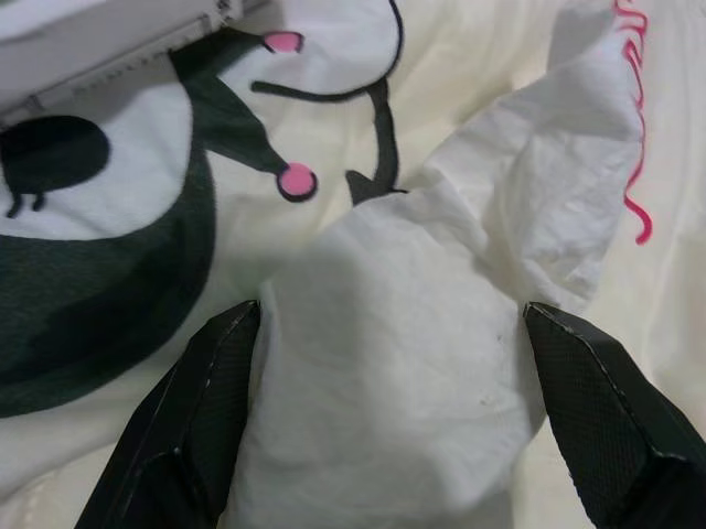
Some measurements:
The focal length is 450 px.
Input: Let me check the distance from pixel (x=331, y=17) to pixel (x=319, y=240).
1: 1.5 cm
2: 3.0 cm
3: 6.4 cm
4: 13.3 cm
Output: 3: 6.4 cm
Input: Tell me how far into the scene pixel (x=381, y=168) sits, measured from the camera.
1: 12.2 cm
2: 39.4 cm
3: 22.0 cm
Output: 1: 12.2 cm
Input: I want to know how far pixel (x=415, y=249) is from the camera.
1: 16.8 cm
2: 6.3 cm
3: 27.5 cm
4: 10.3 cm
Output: 4: 10.3 cm
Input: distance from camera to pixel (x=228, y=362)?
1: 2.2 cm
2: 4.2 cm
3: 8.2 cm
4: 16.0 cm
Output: 3: 8.2 cm
